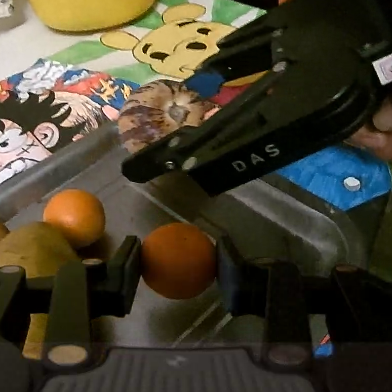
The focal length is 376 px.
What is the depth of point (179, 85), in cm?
22.0
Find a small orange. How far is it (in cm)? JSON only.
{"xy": [178, 260], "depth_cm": 13.9}
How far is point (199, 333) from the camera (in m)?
0.168
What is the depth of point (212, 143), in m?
0.160
